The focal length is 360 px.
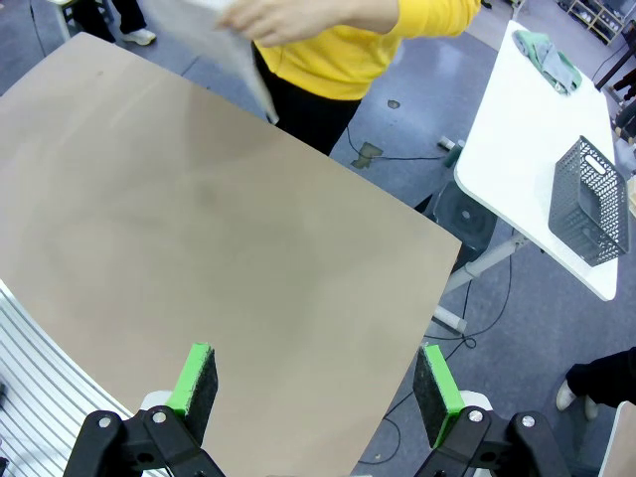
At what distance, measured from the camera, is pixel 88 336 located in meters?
0.501

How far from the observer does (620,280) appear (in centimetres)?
191.5

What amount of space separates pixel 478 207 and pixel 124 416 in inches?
53.56

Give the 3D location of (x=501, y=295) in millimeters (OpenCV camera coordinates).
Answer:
(939, 257, 1690)

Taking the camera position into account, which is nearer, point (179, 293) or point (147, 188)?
point (179, 293)

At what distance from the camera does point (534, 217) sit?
31.02 inches

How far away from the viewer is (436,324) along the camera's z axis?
1564 millimetres

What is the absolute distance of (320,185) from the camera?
0.689 m

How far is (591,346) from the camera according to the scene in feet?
5.488

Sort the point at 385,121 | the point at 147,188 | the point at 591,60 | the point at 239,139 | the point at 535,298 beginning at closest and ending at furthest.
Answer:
the point at 147,188, the point at 239,139, the point at 535,298, the point at 385,121, the point at 591,60

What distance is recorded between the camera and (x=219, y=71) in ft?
6.343

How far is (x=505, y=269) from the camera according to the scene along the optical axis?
1.754 m

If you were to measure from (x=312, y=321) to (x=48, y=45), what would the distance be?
9.450 ft

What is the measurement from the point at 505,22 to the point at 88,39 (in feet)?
13.121

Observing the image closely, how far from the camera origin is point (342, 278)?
2.048ft

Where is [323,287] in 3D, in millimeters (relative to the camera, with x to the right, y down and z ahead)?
(6, 71, 612)

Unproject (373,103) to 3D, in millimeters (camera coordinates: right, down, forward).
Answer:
(321, -855, 2036)

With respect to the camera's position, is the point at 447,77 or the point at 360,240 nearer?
the point at 360,240

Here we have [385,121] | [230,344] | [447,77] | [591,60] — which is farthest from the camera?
[591,60]

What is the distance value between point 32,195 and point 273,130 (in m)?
0.537

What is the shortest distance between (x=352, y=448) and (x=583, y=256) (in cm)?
75.2

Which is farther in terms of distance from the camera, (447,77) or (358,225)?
(447,77)

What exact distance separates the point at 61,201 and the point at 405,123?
1.882 m
